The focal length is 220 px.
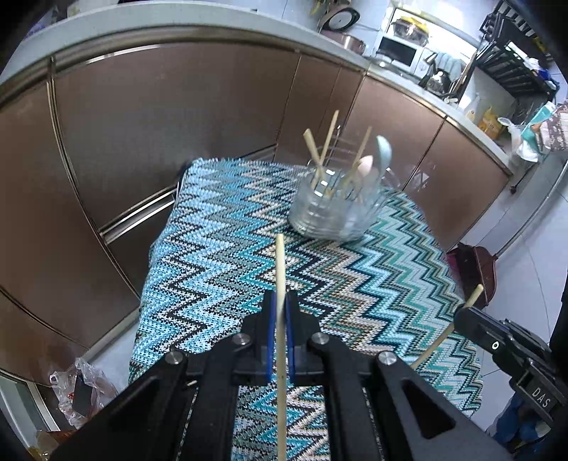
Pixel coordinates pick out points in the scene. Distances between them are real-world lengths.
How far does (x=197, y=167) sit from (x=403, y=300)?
46.2 cm

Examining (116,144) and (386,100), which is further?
(386,100)

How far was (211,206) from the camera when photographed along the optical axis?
0.36 m

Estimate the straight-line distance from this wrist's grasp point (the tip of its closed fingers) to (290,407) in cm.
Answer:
16.7

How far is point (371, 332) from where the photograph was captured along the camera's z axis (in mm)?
272

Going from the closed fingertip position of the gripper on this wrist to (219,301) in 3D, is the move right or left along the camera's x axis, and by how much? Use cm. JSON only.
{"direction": "left", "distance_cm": 7.7}

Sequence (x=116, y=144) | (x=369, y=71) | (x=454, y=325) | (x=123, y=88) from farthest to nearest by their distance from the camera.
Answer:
(x=369, y=71)
(x=116, y=144)
(x=123, y=88)
(x=454, y=325)

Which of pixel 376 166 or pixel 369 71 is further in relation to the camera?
pixel 369 71

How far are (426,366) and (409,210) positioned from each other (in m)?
0.39

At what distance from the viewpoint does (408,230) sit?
0.44m

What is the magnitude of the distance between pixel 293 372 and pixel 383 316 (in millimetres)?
282

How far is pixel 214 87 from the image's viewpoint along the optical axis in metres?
0.33

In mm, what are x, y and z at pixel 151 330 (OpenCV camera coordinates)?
(-153, 109, 209)

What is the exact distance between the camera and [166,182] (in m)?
0.40

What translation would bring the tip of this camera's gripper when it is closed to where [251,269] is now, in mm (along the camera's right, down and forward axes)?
(-41, 8, 168)

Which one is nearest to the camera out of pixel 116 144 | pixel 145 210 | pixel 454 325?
pixel 454 325

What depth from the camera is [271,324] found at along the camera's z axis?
90 mm

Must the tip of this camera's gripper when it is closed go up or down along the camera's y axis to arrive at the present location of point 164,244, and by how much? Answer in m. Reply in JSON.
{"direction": "up", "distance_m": 0.027}

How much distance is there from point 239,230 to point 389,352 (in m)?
0.30

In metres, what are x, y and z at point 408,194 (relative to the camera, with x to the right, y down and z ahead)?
(0.679, -0.239, 1.008)

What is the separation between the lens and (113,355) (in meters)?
0.46

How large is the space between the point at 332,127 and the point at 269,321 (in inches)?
11.05

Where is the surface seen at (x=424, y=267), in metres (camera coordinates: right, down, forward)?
(0.297, 0.060, 0.378)

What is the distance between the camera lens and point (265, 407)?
0.608 ft

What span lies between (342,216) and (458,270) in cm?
76.3

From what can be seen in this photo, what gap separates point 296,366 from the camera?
2.62 inches
